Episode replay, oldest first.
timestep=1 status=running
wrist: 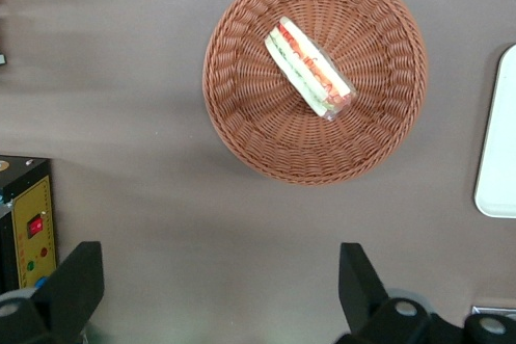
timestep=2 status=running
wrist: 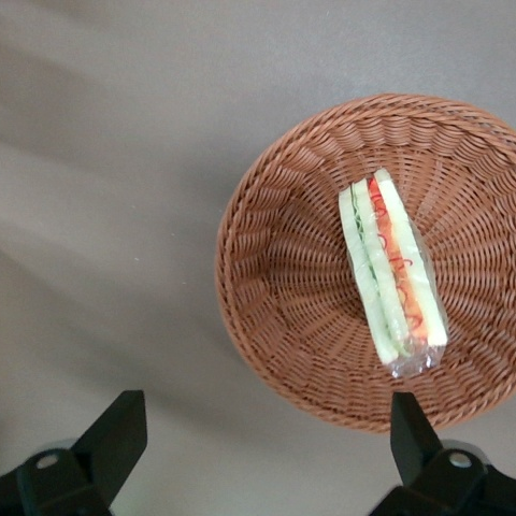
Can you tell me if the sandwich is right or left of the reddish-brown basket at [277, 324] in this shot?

right

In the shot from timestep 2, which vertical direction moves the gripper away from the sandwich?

down

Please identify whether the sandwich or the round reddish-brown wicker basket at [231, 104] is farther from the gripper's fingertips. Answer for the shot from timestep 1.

round reddish-brown wicker basket

